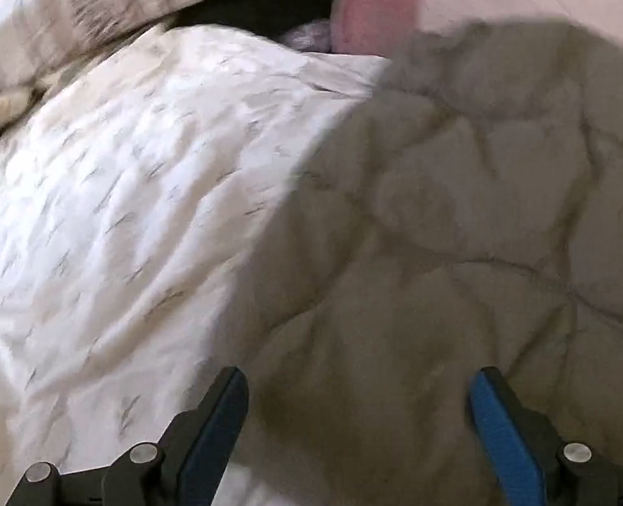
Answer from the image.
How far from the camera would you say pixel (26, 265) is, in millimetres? 263
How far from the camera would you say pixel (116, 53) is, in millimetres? 424
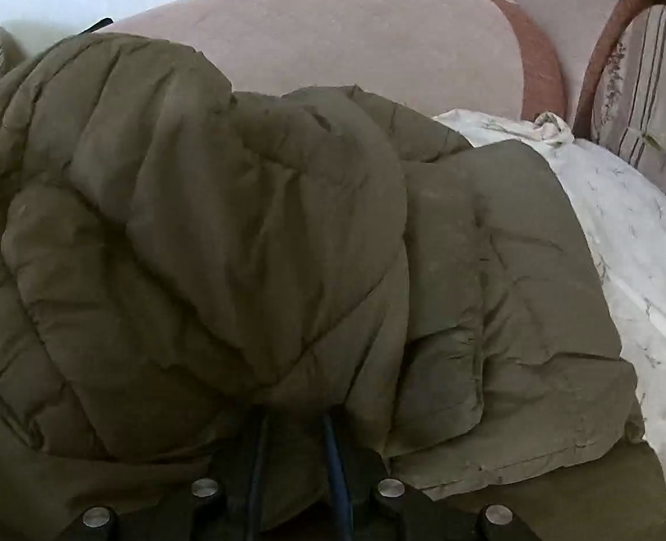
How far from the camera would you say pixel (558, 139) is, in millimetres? 378
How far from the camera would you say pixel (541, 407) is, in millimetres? 102
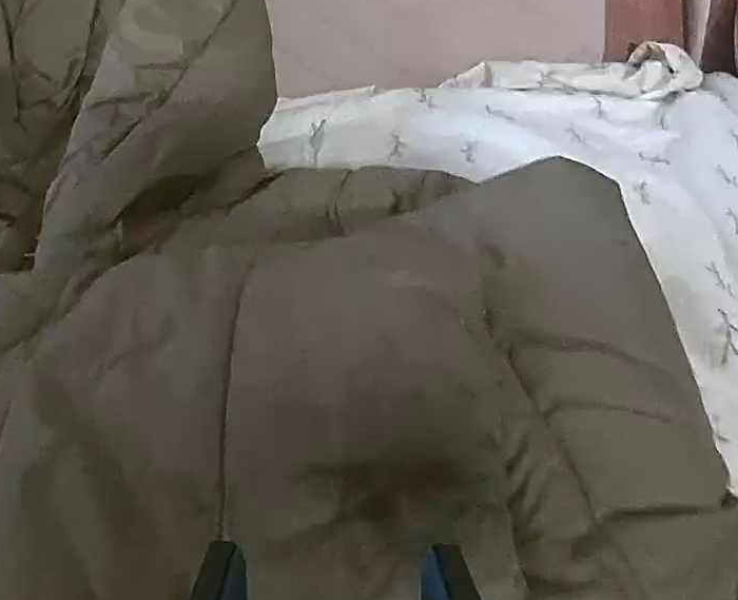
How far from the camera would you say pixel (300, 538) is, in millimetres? 144
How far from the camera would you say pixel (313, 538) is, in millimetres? 144
